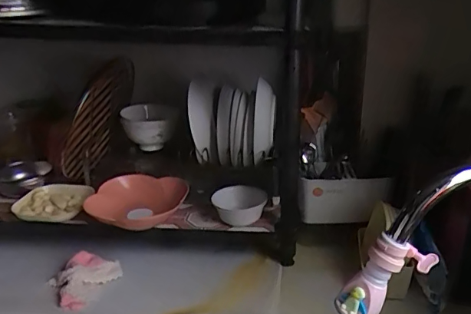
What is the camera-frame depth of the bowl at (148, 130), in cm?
110.3
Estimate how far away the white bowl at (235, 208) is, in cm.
91.5
